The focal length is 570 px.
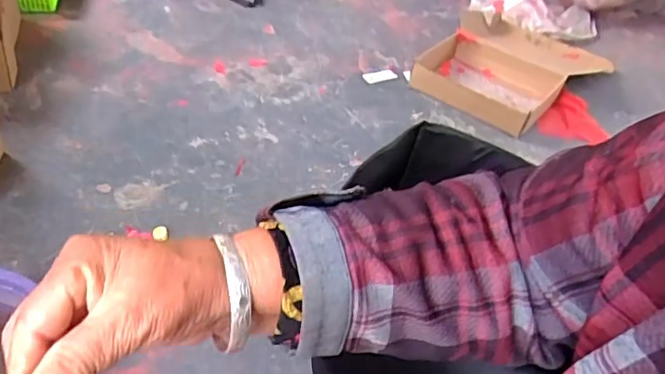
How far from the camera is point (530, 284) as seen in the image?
1.152 feet

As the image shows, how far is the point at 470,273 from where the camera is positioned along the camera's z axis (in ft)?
1.13

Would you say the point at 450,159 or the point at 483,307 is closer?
the point at 483,307

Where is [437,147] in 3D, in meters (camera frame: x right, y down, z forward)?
(0.193, -0.073, 1.079)

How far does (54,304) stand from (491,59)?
164.5 centimetres

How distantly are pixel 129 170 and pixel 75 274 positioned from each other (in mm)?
968

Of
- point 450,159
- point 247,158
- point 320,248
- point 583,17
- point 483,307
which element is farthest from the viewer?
point 583,17

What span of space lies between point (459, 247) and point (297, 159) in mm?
910

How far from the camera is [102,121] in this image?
1266 millimetres

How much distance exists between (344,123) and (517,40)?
0.80 metres

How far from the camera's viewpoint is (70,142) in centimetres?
119.3

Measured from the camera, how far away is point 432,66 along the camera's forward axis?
5.413ft

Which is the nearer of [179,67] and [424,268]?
[424,268]

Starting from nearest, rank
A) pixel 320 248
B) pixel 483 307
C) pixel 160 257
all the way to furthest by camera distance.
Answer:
pixel 160 257, pixel 320 248, pixel 483 307

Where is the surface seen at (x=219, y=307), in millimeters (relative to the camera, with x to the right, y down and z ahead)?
(-57, 60, 287)

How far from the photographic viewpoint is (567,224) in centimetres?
31.2

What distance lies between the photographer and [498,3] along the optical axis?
2008mm

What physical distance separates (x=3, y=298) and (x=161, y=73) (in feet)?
2.77

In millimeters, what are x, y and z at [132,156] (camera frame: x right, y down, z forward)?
(-435, -66, 1212)

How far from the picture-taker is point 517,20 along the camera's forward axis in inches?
76.81

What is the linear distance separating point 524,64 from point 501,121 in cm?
32.9

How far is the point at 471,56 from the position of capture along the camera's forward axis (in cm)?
171.3

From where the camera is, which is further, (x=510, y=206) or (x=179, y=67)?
(x=179, y=67)
